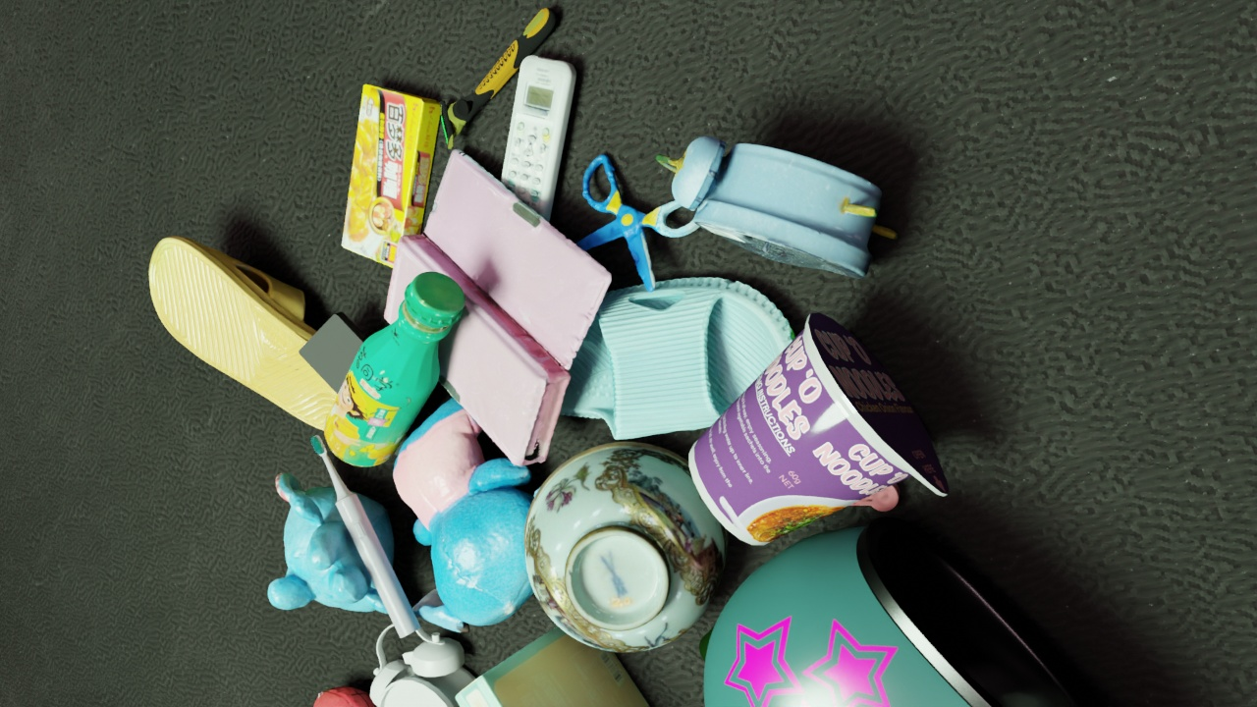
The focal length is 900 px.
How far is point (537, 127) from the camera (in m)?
0.717
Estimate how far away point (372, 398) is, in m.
0.828
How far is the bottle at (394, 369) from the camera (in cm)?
73.8
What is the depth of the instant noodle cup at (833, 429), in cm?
58.3
